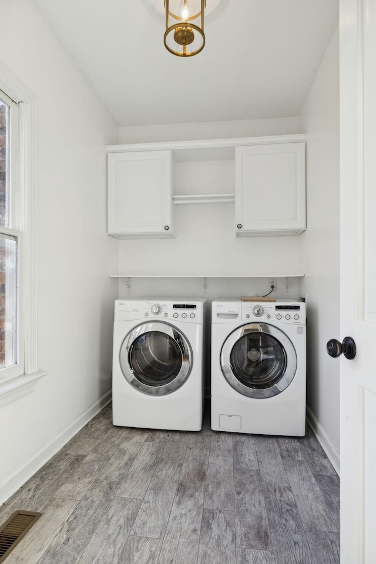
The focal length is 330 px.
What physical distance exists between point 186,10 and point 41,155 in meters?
1.02

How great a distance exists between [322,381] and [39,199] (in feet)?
6.77

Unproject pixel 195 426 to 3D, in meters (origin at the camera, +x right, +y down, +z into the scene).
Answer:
(0.05, 1.00, 2.24)

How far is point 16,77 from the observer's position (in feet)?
5.18

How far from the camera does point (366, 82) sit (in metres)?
0.85

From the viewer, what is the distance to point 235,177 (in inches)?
105

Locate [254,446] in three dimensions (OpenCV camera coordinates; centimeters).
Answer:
(42, 106, 209)

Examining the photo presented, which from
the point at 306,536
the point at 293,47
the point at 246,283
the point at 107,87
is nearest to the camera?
the point at 306,536

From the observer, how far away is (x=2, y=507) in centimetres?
148

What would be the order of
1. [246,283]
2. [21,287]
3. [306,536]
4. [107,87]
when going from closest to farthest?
[306,536], [21,287], [107,87], [246,283]

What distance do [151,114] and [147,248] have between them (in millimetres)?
1163

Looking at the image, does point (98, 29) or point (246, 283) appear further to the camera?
point (246, 283)

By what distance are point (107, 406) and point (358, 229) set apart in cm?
243

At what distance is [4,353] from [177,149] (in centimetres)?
199

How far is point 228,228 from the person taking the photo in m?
2.98

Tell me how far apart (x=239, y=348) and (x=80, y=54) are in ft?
7.20

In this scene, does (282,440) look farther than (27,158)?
Yes

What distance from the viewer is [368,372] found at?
2.70 feet

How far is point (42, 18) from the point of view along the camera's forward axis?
1.80 metres

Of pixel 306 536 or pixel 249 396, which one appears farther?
pixel 249 396

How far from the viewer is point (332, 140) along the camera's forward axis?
1.92 meters

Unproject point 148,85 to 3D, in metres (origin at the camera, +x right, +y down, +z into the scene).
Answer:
(-0.29, -1.44, 2.39)

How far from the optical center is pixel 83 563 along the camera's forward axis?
47.2 inches
